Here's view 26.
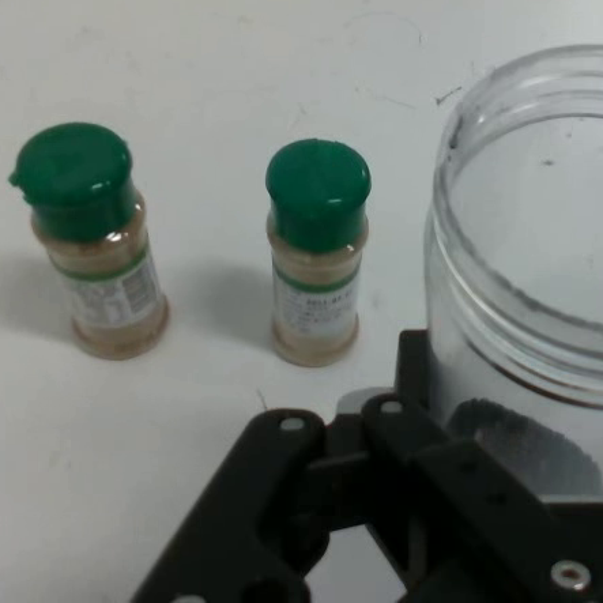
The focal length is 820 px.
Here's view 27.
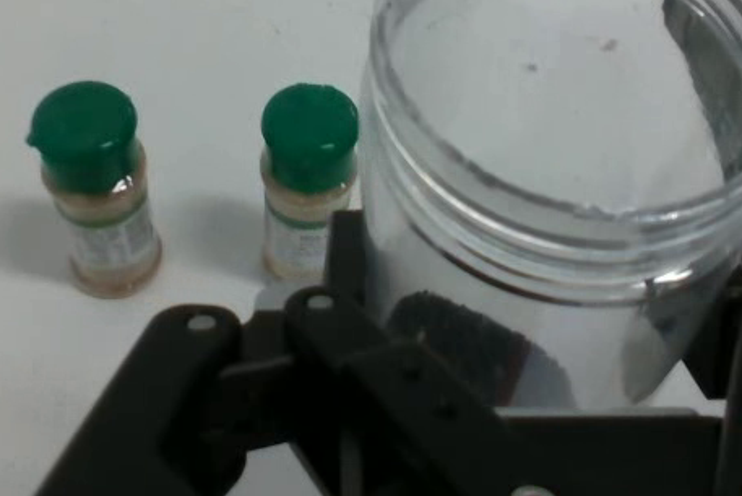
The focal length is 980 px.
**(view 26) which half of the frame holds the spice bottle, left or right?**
left

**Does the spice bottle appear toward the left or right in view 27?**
left

